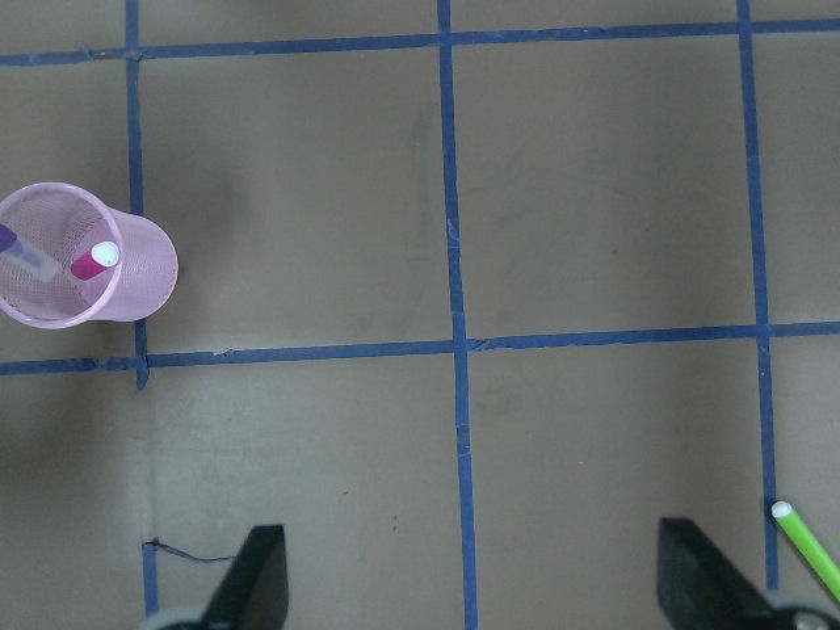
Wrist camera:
[request] How much should the end effector move right or left, up or down, and forward or back to get to the pink pen?
(A) left 0.20 meters, down 0.07 meters and forward 0.21 meters
(B) right 0.20 meters, up 0.07 meters and forward 0.21 meters
(C) right 0.20 meters, down 0.07 meters and forward 0.21 meters
(D) left 0.20 meters, up 0.07 meters and forward 0.21 meters
[reply] D
